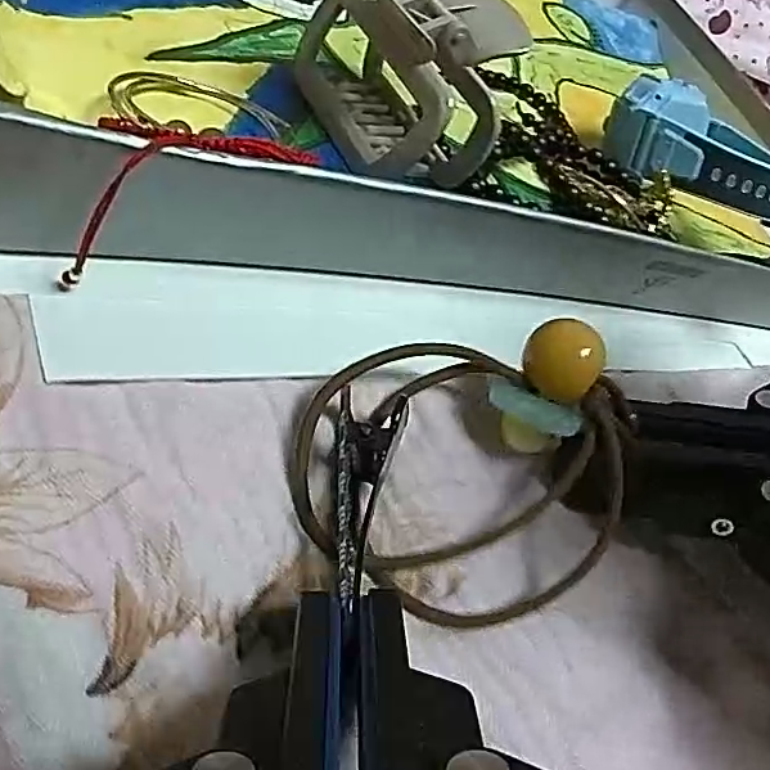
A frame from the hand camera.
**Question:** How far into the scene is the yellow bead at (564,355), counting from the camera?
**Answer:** 16 cm or so.

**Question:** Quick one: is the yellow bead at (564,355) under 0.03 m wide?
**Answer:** yes

